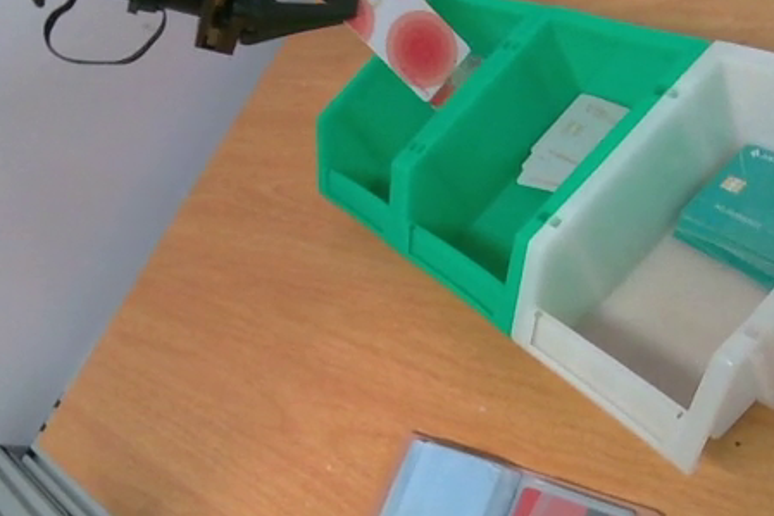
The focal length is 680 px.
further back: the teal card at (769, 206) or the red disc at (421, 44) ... The red disc
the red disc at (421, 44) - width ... 5 centimetres
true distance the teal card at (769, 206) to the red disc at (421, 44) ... 24 centimetres
